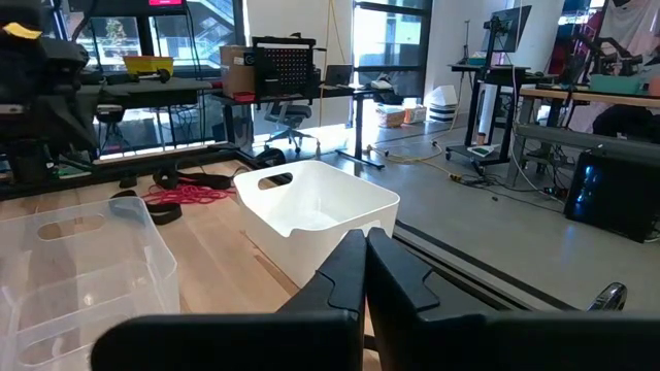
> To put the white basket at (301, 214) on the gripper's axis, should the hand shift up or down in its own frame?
Down
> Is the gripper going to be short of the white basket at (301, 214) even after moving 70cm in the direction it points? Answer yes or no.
No
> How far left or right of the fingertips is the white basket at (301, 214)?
6.5cm to the left
